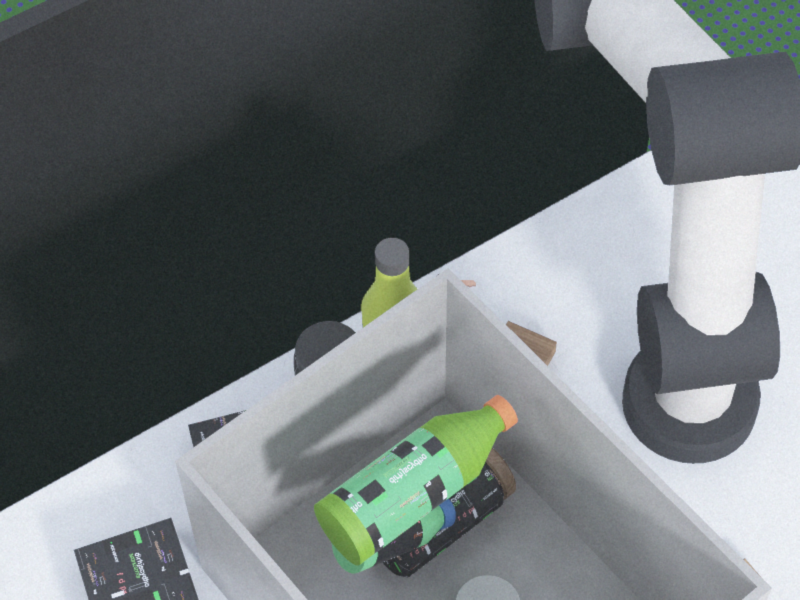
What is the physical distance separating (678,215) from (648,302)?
117 mm

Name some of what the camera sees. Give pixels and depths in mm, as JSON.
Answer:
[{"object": "bottle", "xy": [411, 479], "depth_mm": 1546}]

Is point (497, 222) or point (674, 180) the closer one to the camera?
point (674, 180)

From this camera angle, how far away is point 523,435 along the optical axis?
1.709 meters

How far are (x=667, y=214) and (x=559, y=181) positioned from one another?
445mm

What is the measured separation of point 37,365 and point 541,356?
1.840ft

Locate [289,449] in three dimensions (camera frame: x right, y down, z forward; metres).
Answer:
(-0.099, 0.134, 1.663)

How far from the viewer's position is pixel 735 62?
59.73 inches

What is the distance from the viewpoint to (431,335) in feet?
5.580

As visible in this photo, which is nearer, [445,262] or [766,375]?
[766,375]

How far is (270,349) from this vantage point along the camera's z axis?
226.9cm

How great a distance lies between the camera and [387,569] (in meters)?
1.727

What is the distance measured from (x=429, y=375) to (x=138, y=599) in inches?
13.47

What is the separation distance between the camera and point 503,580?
168.0cm

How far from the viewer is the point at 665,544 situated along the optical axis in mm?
1584

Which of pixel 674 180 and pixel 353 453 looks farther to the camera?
pixel 353 453

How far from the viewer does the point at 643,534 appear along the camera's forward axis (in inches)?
63.41

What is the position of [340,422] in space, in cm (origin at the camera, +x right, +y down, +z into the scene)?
(-5.5, 11.2, 169.7)
